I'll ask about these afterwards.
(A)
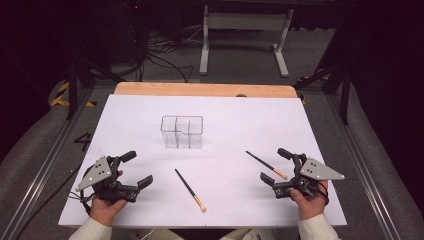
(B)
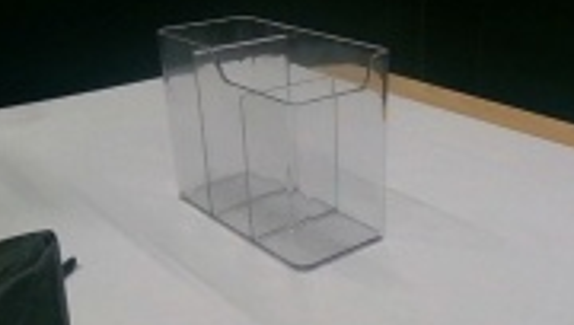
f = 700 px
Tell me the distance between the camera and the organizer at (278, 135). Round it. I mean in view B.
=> 32 cm
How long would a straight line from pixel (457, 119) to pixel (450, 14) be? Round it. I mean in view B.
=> 116 cm
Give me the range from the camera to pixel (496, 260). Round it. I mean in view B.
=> 34 cm
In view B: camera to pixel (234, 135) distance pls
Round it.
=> 35 cm
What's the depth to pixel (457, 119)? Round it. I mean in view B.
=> 55 cm
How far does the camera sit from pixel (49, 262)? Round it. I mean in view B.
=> 8 cm
